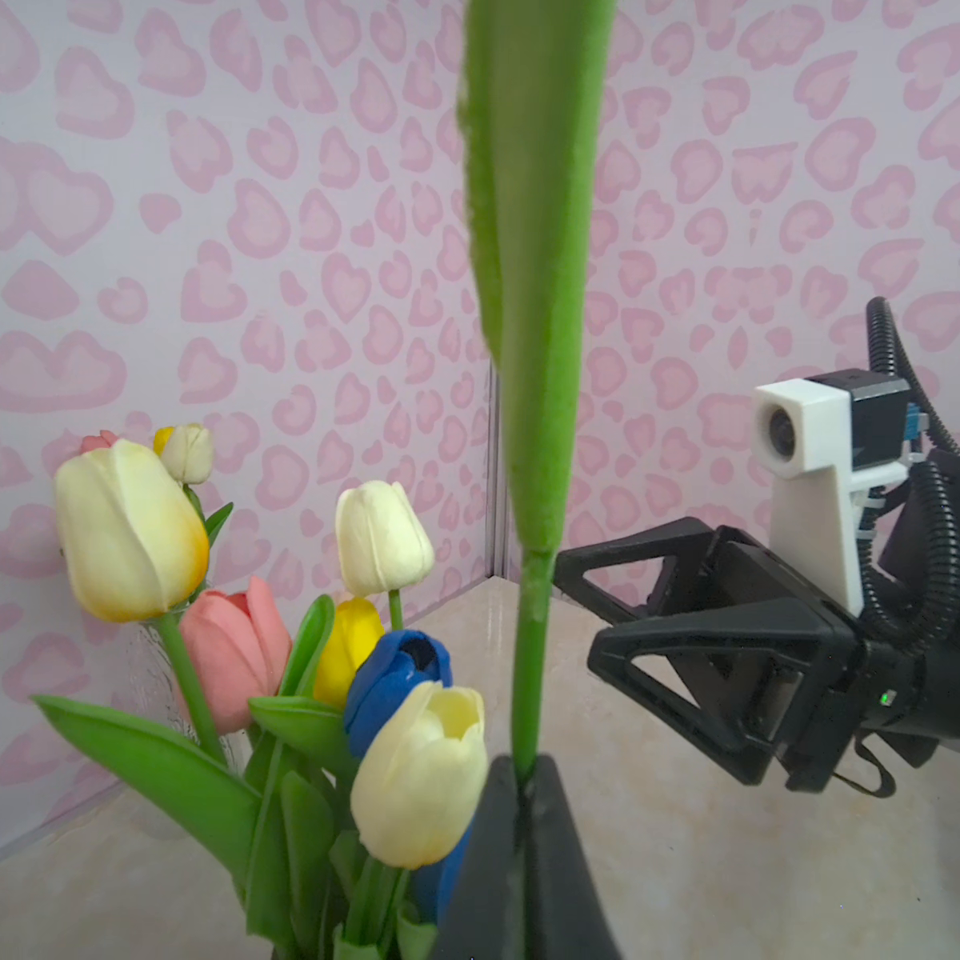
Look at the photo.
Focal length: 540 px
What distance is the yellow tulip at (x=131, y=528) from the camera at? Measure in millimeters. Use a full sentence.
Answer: Relative to the camera, the yellow tulip at (x=131, y=528) sits at a depth of 135 millimeters.
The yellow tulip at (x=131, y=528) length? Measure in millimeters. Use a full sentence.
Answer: The object referred to as the yellow tulip at (x=131, y=528) is roughly 44 millimeters long.
